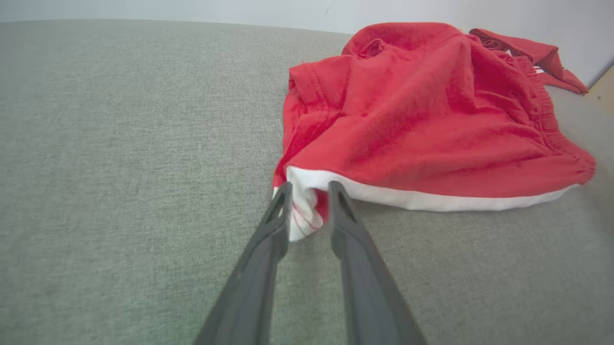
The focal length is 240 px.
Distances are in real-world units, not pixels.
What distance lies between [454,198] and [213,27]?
1.133 feet

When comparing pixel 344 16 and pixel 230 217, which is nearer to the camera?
pixel 230 217

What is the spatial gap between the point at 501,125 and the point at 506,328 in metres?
0.164

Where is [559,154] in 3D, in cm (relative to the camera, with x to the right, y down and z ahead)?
(23.4, -2.7, 20.4)

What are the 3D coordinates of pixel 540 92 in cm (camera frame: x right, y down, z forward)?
(24.1, -9.4, 22.8)

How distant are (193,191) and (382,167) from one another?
117 mm

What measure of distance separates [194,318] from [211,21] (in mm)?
589

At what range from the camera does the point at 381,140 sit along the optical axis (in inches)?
6.21

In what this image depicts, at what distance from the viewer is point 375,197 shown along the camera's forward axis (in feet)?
0.455

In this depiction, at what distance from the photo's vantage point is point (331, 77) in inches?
7.22

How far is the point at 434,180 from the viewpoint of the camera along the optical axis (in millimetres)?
167

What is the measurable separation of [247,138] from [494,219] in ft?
0.636

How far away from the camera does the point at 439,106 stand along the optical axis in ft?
0.659

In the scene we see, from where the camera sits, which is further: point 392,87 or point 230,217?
point 392,87

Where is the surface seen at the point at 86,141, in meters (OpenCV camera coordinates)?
(-0.144, -0.027, 0.145)

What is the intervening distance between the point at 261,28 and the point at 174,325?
36.6 cm

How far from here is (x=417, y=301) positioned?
0.129 meters

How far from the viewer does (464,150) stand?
7.23 inches

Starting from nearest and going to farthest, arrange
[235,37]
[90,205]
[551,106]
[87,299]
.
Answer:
1. [87,299]
2. [90,205]
3. [551,106]
4. [235,37]

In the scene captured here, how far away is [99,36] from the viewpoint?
9.17 inches

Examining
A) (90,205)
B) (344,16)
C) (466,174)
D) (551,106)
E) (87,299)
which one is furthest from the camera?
(344,16)

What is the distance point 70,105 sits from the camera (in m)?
0.162

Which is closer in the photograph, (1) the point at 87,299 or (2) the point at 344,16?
(1) the point at 87,299
